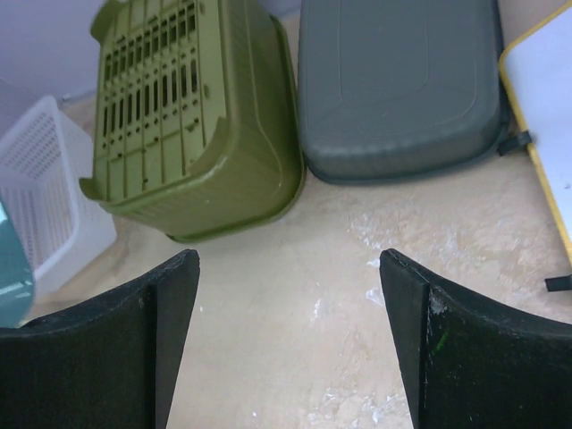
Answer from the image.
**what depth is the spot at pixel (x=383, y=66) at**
403 millimeters

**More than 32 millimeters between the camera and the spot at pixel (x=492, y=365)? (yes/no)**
yes

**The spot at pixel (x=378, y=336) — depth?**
407 millimeters

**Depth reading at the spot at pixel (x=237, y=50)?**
417 millimeters

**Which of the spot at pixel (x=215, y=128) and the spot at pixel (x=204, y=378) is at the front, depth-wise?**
the spot at pixel (x=215, y=128)

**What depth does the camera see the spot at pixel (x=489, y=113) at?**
348 millimeters

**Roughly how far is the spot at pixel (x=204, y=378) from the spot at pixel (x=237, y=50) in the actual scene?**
442 millimeters

